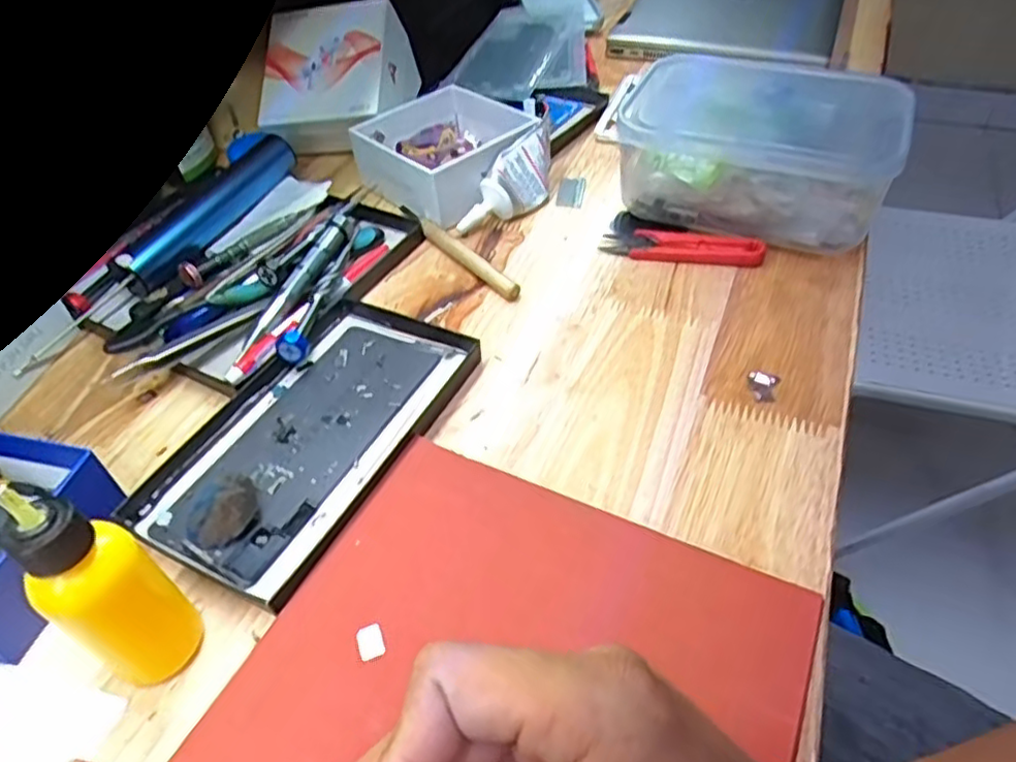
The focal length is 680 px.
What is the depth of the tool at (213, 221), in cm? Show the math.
Edge pixels: (132, 278), (291, 148)
Real span across the line of sight: about 13.9 cm
Apparent span = sqrt((291 - 132)^2 + (278 - 148)^2) = 205 px
Depth = focal length * real span / apparent span = 680 * 13.9 / 205 = 46.1 cm
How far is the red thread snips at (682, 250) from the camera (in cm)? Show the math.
Edge pixels: (600, 241), (766, 253)
Real span across the line of sight: about 10.9 cm
Apparent span = sqrt((766 - 600)^2 + (253 - 241)^2) = 166 px
Depth = focal length * real span / apparent span = 680 * 10.9 / 166 = 44.7 cm
